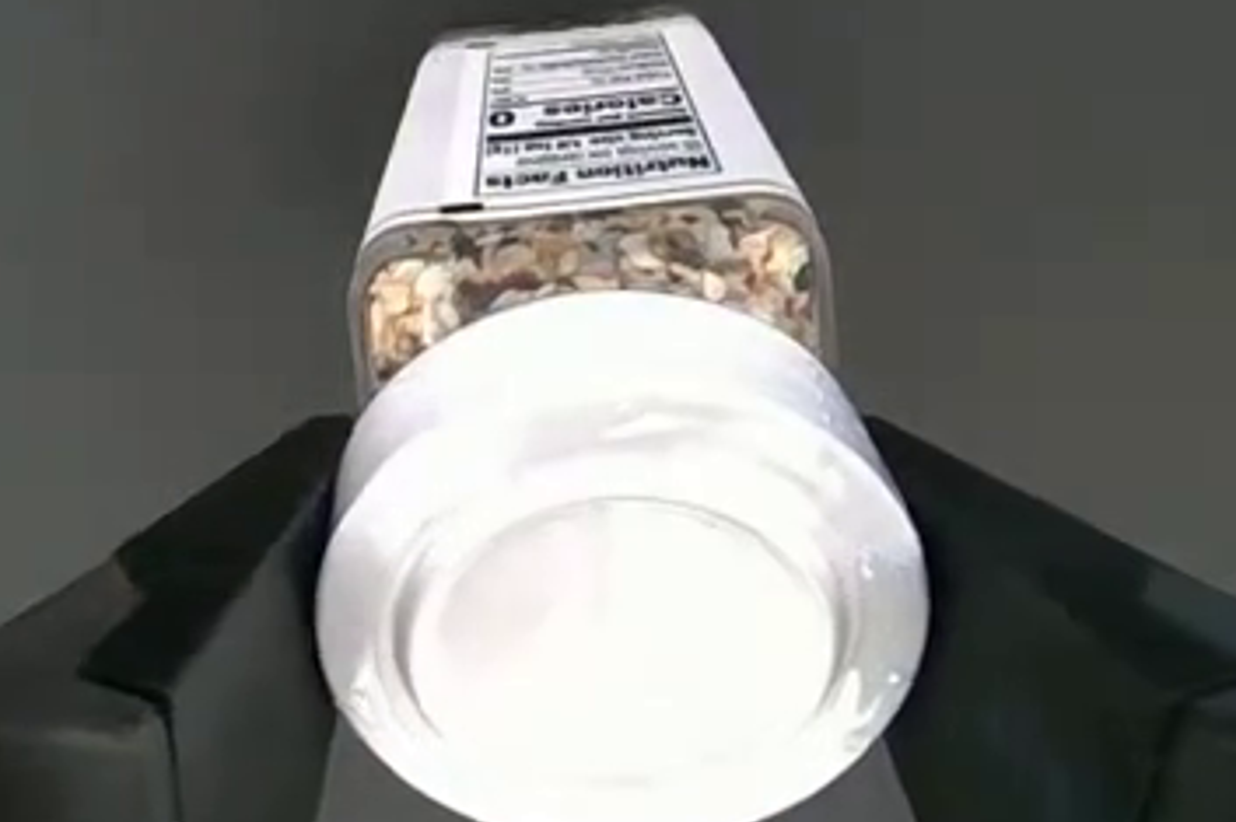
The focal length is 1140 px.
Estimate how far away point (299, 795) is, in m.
0.087
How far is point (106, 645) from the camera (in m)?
0.065
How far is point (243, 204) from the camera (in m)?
0.175
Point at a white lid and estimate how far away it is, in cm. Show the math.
Pixel: (628, 589)
Endpoints: (323, 570), (922, 570)
Span in pixels = 922 - 323 = 599 px
Actual span ≈ 4.1 cm
Distance = focal length * actual span / span in pixels = 1140 * 4.1 / 599 = 7.8 cm
